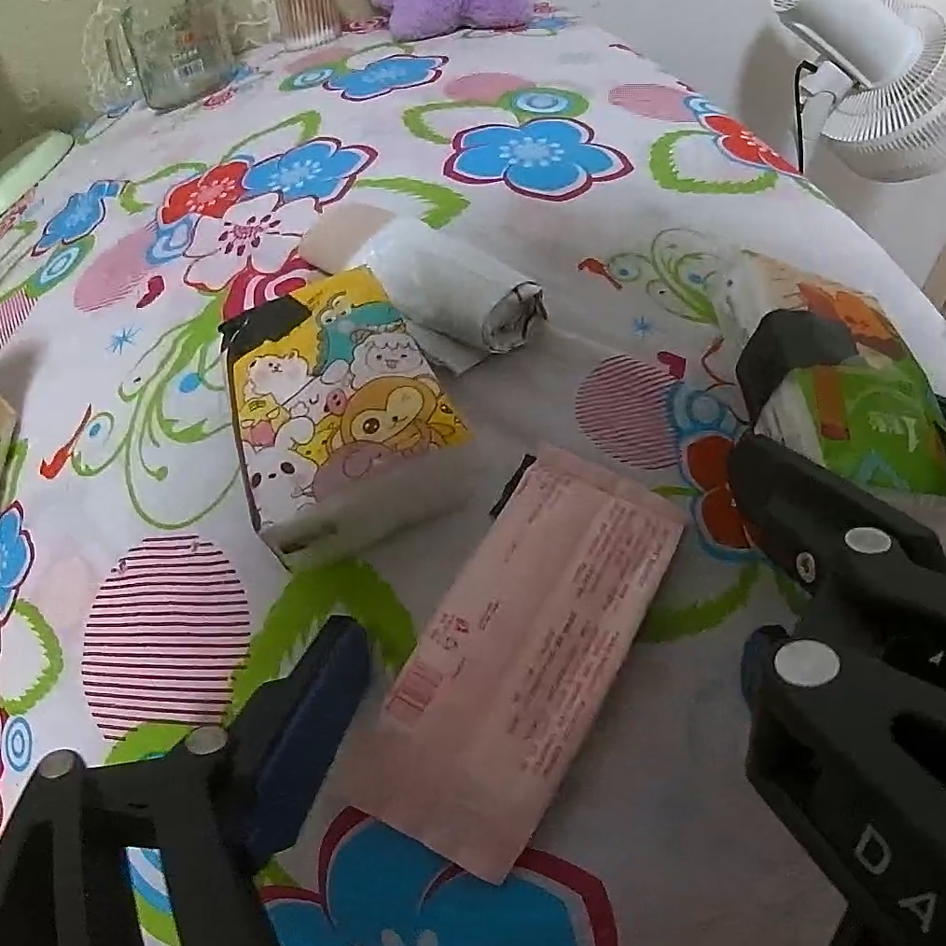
### A point further along the ray from the white fan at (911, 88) past the pink pack lies on which side of the pink pack, left or right?
left

### Sweeping the white fan away from the pink pack means moving it which way in the image, left or right?
right

### With focus locked on the white fan, does the pink pack sit behind the focus or in front of the focus?
in front of the focus

